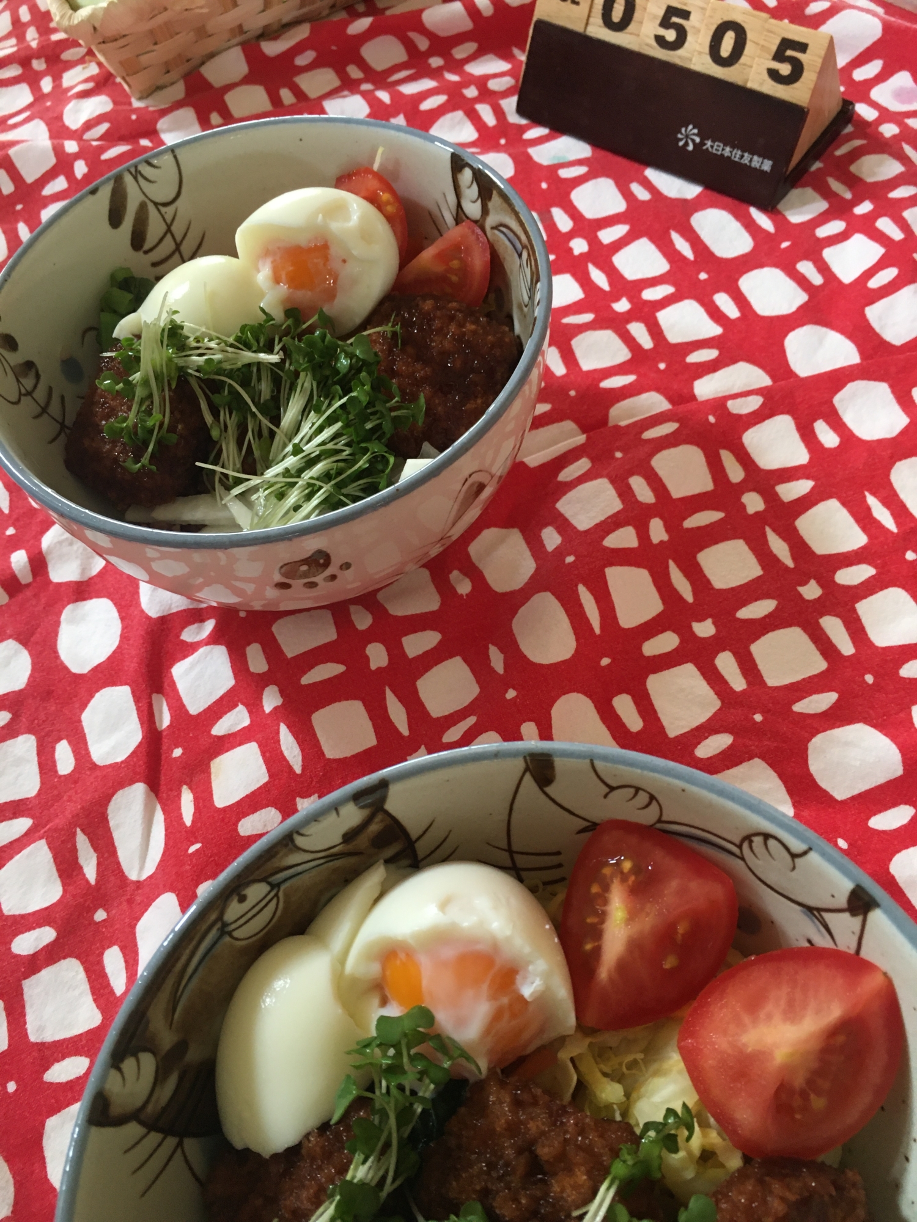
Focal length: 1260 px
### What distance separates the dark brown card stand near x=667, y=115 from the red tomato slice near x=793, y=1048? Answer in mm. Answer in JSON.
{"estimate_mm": 307}

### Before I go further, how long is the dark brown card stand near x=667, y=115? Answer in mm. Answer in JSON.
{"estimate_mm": 101}

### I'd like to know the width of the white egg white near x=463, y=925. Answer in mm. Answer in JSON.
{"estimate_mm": 43}

